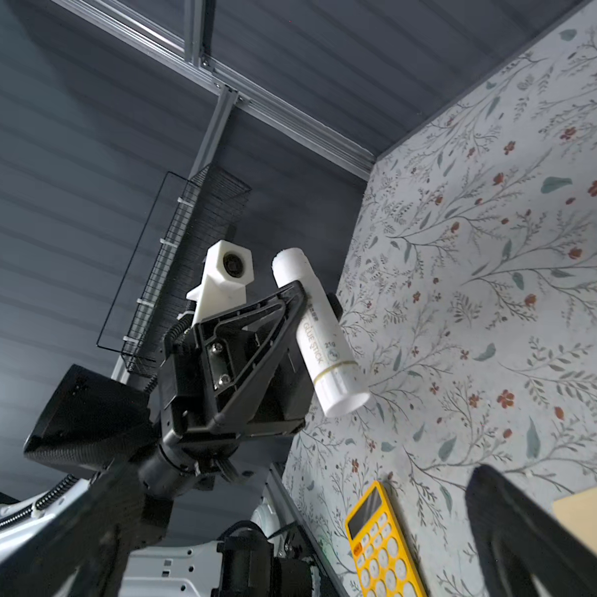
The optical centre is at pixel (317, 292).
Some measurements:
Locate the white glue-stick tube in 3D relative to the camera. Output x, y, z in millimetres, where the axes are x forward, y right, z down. (158, 18, 45)
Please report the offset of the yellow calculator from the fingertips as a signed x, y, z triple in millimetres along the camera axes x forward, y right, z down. (261, 92, 234)
